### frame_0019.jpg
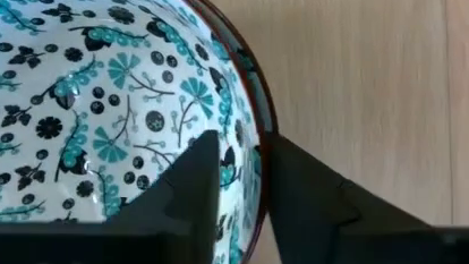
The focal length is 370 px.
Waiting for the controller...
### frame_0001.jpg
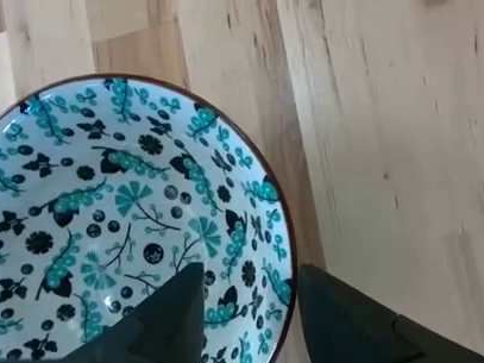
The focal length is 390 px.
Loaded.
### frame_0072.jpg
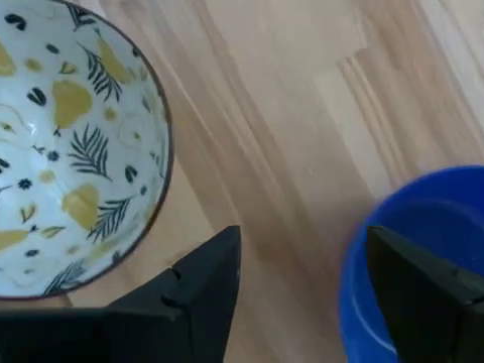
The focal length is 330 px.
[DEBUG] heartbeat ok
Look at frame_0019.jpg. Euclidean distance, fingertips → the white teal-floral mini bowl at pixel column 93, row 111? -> approximately 7.2 cm
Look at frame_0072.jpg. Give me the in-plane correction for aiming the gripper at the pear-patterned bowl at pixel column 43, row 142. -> 12.5 cm to the left; 1.7 cm up
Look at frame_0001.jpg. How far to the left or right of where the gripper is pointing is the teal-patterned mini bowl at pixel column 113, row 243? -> 5.7 cm to the left
